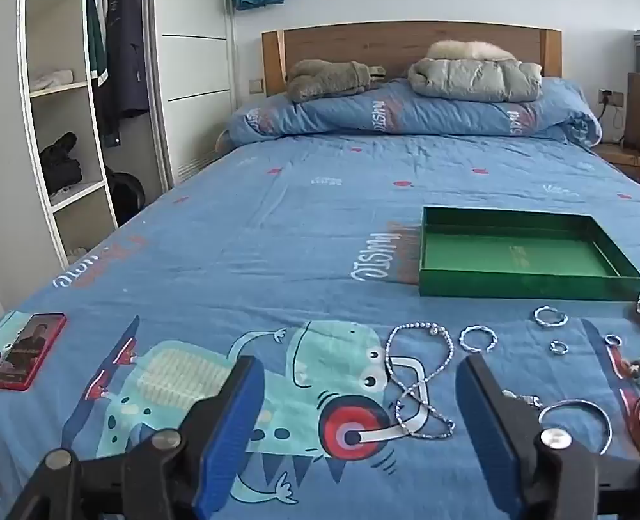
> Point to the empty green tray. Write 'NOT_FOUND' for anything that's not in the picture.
(527, 288)
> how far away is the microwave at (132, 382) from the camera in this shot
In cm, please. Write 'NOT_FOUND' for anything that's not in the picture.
NOT_FOUND
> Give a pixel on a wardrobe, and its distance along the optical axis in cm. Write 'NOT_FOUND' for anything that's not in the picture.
(78, 37), 103.6 centimeters
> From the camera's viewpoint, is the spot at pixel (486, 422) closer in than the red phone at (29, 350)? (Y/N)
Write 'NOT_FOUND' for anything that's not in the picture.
Y
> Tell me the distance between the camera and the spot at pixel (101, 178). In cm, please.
127.3 centimeters
